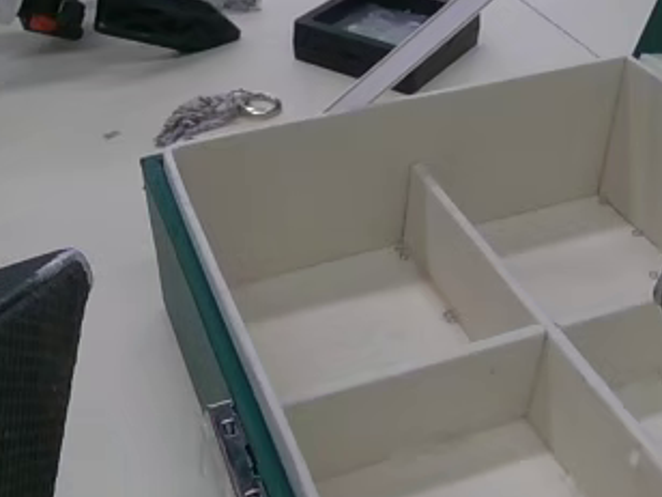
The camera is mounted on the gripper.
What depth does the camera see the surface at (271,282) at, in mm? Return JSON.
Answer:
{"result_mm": 271}
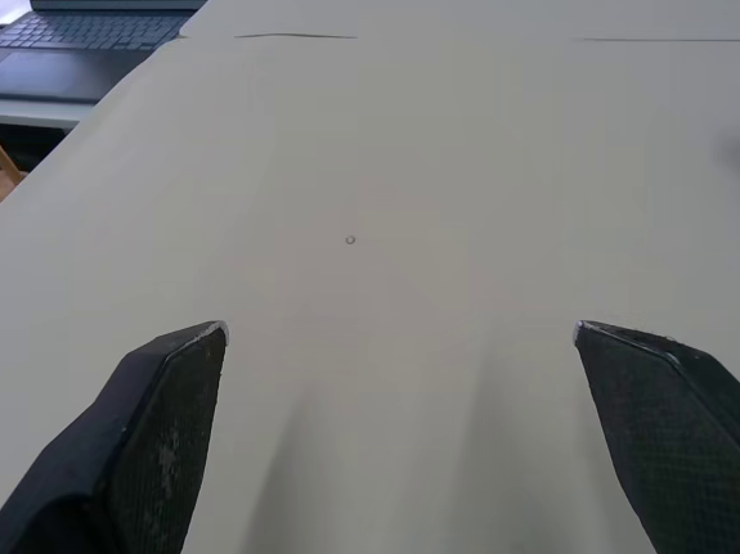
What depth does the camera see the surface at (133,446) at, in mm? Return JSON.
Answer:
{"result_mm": 59}
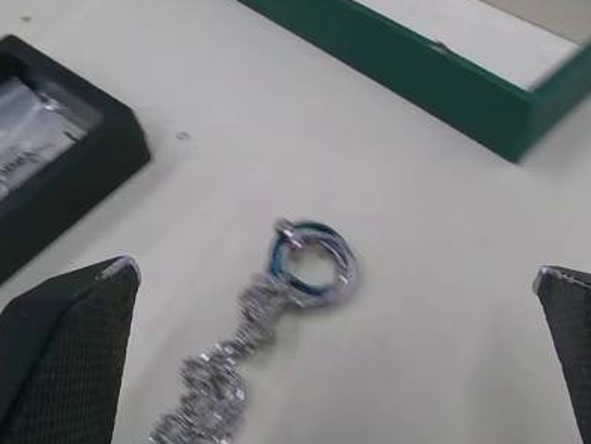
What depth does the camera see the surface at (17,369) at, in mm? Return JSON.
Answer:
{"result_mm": 62}
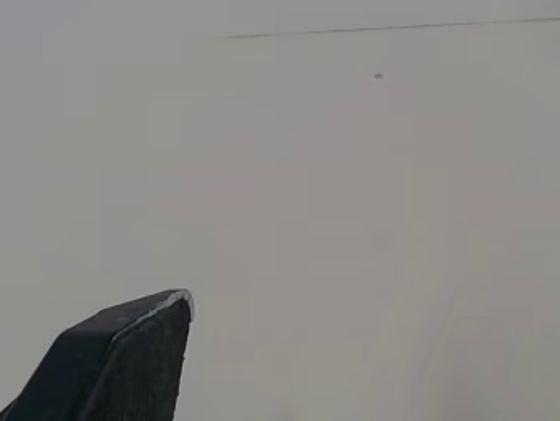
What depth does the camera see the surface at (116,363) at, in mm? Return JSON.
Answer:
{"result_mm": 75}
